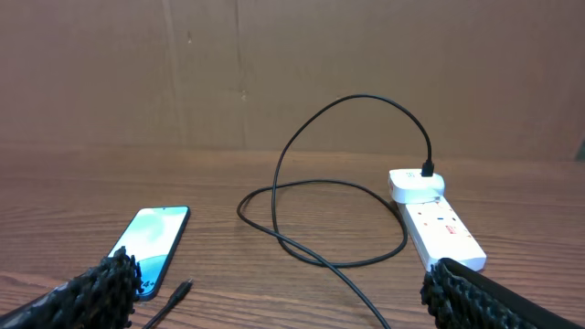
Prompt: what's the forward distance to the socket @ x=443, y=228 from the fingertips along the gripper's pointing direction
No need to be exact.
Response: Around 22 cm

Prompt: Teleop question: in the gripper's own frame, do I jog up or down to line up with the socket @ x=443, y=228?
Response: Down

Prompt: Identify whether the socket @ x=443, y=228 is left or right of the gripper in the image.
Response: Right

